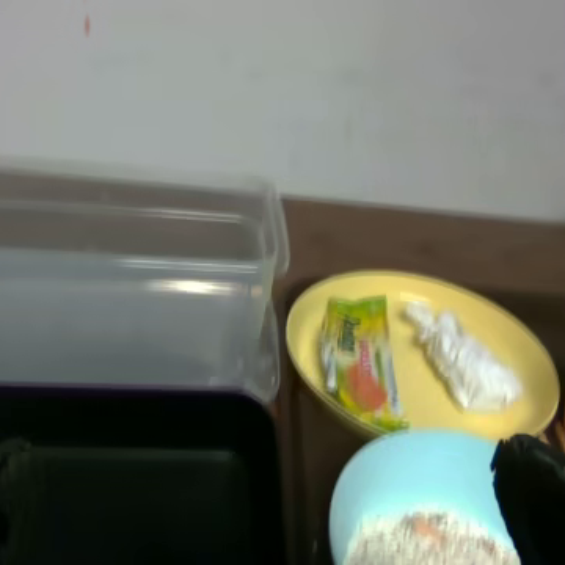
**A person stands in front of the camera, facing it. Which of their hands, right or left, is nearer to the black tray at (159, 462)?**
right

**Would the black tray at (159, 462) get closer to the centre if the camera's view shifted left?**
yes

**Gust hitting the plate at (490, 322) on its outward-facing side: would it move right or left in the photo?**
left

